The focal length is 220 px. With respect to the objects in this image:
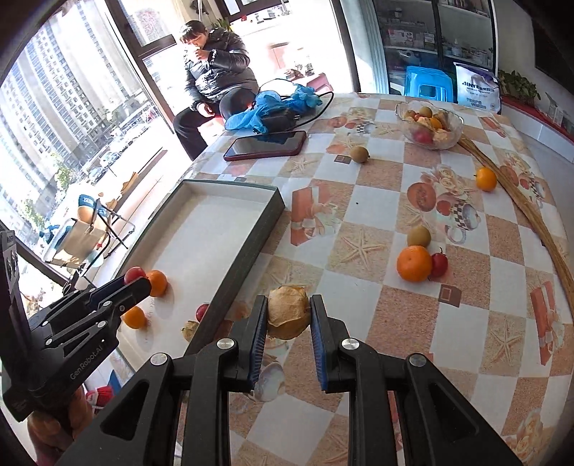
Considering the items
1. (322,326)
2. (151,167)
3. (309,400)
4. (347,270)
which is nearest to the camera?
(322,326)

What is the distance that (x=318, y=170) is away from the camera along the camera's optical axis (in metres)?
0.318

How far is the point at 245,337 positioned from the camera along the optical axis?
3.11 inches

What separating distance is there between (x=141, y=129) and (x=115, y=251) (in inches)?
59.63

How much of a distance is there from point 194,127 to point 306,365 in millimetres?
1542

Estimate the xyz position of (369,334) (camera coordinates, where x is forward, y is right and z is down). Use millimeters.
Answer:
(182, 74, 82)

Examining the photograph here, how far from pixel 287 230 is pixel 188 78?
5.143 feet

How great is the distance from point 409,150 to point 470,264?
0.685 ft

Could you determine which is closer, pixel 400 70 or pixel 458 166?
pixel 458 166

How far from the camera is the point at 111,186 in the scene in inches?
60.46

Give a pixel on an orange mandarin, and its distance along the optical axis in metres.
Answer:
(413,264), 0.178 metres

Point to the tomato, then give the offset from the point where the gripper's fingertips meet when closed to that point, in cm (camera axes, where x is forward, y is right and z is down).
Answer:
(133, 273), offset (3.0, -13.8, -1.1)

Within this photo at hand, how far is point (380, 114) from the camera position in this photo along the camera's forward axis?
1.233 feet

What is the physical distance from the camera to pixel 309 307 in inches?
4.15

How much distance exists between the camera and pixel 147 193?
5.327ft

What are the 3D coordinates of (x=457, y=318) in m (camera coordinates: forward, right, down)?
(0.160, 0.163, 0.071)

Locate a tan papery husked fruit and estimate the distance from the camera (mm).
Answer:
(289, 311), 99 mm

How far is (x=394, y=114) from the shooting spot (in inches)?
14.42

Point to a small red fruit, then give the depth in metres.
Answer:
[438, 262], 0.179 metres

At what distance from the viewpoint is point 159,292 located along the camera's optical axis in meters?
0.256

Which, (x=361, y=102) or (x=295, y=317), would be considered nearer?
(x=295, y=317)
